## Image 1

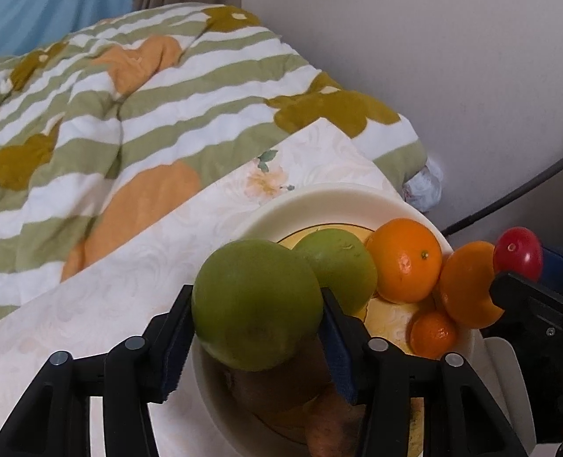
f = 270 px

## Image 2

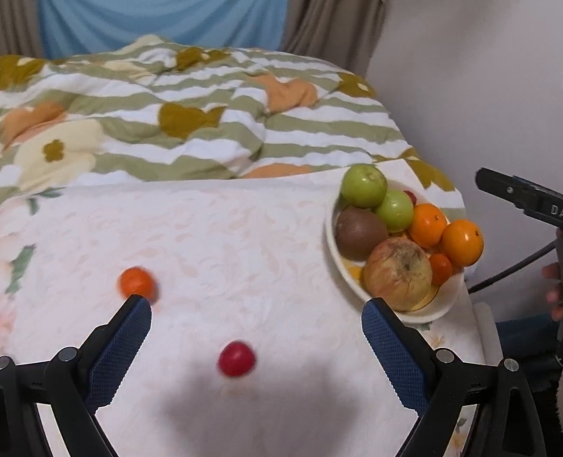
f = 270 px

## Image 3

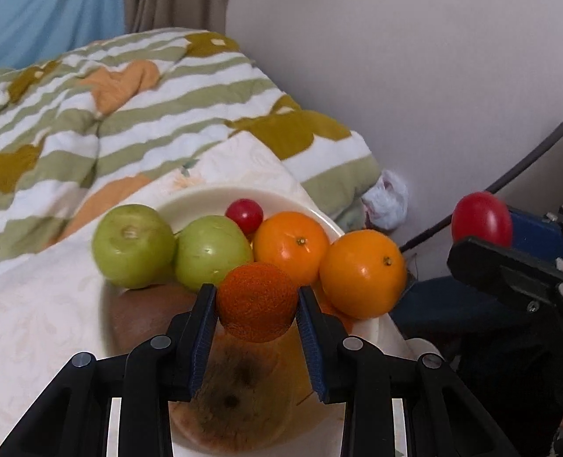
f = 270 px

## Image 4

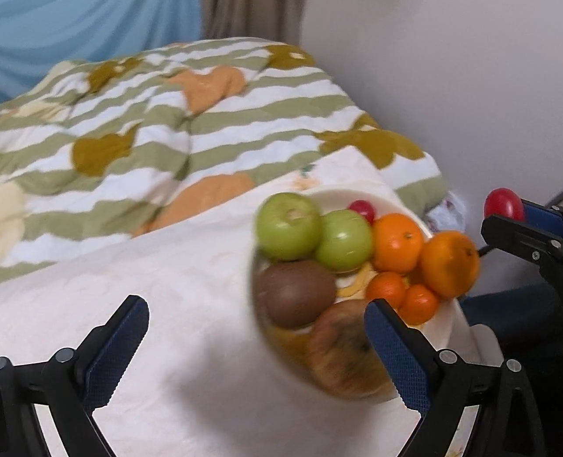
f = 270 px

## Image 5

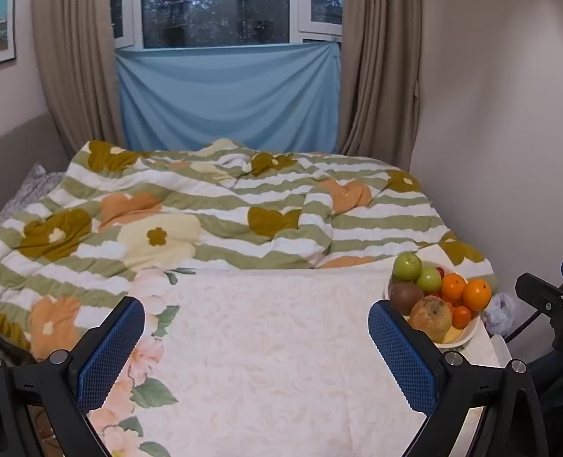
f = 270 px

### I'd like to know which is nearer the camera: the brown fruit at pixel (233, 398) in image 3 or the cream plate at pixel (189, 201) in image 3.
brown fruit

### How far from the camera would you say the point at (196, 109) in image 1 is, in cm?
47.6

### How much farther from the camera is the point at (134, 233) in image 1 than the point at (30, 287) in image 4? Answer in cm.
11.6

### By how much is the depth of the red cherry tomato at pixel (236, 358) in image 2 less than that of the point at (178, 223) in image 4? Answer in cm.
7.8

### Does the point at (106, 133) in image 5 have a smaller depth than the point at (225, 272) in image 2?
no

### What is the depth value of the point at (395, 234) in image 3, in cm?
77.3

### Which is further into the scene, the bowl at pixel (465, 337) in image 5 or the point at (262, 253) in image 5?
point at (262, 253) in image 5

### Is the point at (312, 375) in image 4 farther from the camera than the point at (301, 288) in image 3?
yes

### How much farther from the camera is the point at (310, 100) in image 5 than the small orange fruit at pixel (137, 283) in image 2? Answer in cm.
125.4

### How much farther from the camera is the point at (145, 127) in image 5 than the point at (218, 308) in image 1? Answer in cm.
134.4

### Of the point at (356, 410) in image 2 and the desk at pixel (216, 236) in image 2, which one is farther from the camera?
desk at pixel (216, 236) in image 2

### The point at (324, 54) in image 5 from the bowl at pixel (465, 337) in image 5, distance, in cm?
150.8

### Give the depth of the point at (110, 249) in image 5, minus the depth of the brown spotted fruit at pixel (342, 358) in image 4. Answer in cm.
58.8

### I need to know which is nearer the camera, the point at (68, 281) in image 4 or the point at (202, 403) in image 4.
point at (202, 403) in image 4

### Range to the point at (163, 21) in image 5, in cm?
108.1

